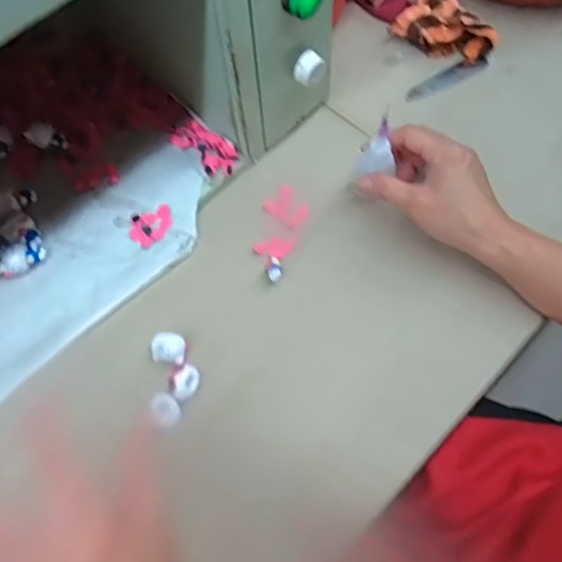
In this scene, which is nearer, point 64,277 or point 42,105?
point 64,277

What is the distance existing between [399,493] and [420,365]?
4.26 inches

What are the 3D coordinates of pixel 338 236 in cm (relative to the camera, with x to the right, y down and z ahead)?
(4.8, -3.7, 47.4)

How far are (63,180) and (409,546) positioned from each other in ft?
1.375

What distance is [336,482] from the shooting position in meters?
0.479

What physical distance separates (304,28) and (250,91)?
6.1cm

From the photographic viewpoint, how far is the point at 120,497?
0.295 m

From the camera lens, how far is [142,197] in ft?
1.569

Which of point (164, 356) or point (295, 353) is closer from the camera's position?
point (164, 356)

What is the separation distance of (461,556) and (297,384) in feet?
0.616

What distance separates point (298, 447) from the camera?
485 mm

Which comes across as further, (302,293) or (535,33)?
(535,33)

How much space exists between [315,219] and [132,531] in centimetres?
28.0

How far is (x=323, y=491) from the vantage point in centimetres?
47.7

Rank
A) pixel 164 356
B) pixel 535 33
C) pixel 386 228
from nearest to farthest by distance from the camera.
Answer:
pixel 164 356, pixel 386 228, pixel 535 33

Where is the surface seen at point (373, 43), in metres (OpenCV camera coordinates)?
(0.092, -0.236, 0.562)

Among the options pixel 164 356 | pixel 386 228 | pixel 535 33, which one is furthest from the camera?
pixel 535 33

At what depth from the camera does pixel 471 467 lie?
471 millimetres

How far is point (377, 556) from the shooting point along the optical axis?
0.457 meters

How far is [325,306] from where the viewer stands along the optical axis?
0.490 m

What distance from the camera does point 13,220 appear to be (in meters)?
0.459

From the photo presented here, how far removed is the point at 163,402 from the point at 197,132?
0.780 feet

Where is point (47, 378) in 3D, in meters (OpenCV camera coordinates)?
(-0.186, 0.077, 0.451)
